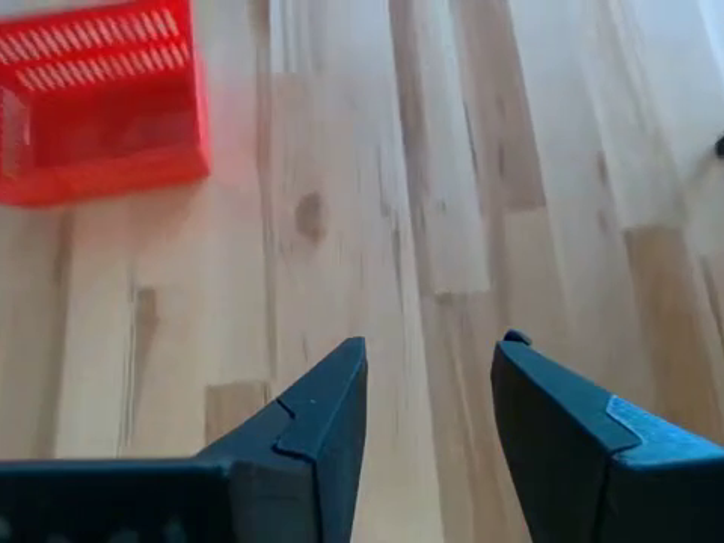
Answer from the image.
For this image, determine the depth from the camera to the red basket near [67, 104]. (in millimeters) approximately 355 mm
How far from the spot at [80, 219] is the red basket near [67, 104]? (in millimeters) approximately 90 mm
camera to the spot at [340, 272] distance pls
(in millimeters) approximately 308 mm
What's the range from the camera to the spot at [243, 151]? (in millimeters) approximately 336 mm
